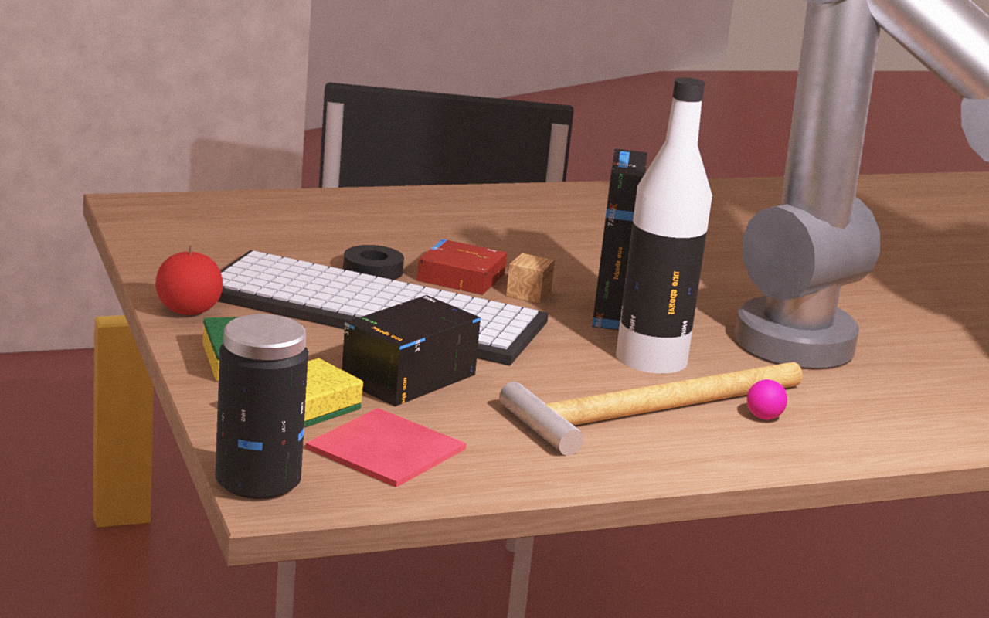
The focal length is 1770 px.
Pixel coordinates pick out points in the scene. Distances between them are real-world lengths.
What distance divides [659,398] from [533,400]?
134 mm

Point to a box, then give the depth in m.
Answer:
(411, 348), 1.687 m

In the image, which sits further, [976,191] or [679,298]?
[976,191]

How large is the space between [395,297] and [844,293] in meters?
0.556

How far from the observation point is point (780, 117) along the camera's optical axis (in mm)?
6297

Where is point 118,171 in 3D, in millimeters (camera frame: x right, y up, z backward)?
(-807, 296, -3791)

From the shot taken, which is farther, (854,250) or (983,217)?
(983,217)

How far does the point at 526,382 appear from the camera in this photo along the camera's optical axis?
1.779 m

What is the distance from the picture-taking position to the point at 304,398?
149.7 centimetres

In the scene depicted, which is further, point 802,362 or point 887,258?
point 887,258

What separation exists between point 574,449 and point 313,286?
1.382 ft

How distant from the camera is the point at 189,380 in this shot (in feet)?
5.608

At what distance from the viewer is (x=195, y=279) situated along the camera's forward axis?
1.822 meters

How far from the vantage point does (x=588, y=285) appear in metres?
2.046

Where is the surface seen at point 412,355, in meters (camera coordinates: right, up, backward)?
(-0.078, -0.045, -1.693)

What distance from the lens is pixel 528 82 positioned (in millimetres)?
6275

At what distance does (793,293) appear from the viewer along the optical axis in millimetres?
1848

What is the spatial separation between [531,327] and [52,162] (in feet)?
6.965

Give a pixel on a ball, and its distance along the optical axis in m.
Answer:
(766,399), 1.726 m
